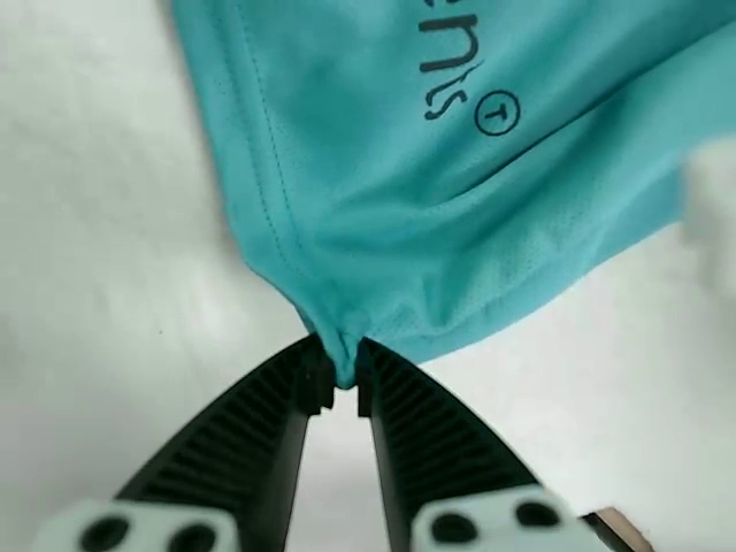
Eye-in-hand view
How far are the surface at 173,38 and the surface at 123,522 from each other? Roughly is fine. Answer in a sentence.
The distance of the surface at 173,38 from the surface at 123,522 is about 0.12 m.

Work out how far the surface at 515,412 is from the camera's viewpoint. Roughly is fine. Answer in a sentence.
Measured from the camera, the surface at 515,412 is 0.19 m away.

is the surface at 17,132 further away than 0.1 m from cam
(Y/N)
Y

